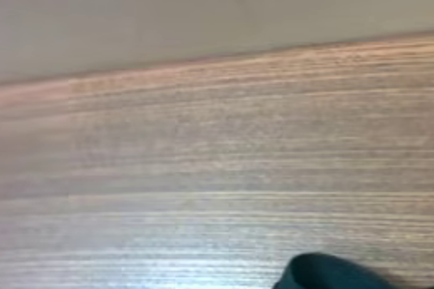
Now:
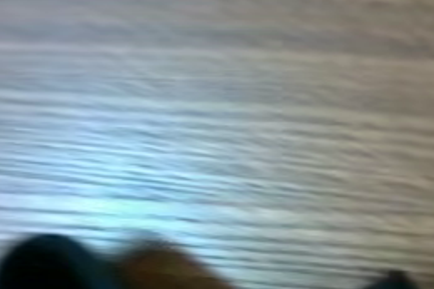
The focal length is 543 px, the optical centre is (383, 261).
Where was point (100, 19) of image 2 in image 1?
[362, 180]
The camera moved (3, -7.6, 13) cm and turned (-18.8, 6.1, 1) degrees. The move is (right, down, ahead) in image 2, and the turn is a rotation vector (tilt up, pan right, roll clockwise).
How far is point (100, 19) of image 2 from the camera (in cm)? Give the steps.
In image 1: (362, 180)
Lens distortion: small
Corrected for the turn = (362, 180) rotated by (18.8, -6.1, -1) degrees = (294, -20)
Disparity in x = 294 - 100 = 194 px
Pixels from centre = 294 - 383 = -89 px
Depth = (focal length * move right - pixels from centre * move ahead) / disparity = (543 * 3 - (-89) * 13) / 194 = (1629 - (-1157)) / 194 = 2786 / 194 = 14.4 cm
